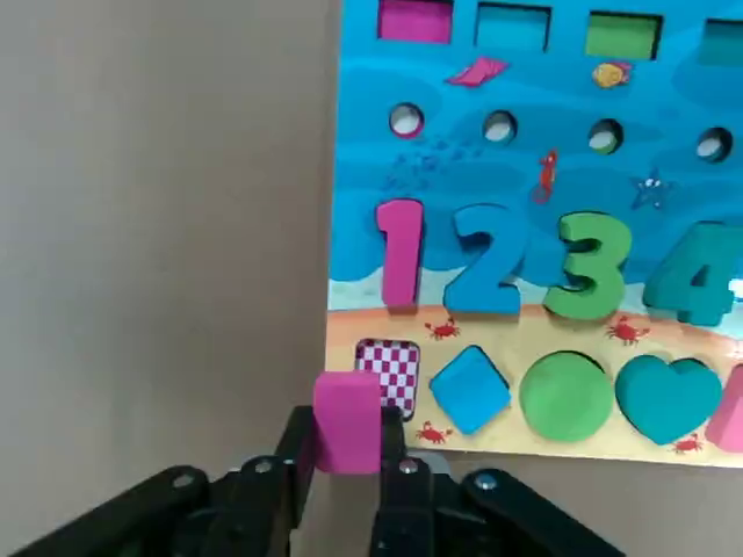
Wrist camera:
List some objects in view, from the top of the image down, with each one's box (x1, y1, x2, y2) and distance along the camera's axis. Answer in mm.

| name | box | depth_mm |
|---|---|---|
| pink number one | [376, 198, 423, 306] | 153 |
| blue number two | [443, 204, 527, 314] | 158 |
| green number three | [544, 212, 632, 320] | 155 |
| teal number four | [643, 223, 743, 326] | 160 |
| blue diamond block | [430, 346, 511, 434] | 167 |
| green circle block | [519, 352, 613, 442] | 166 |
| teal heart block | [615, 355, 722, 444] | 166 |

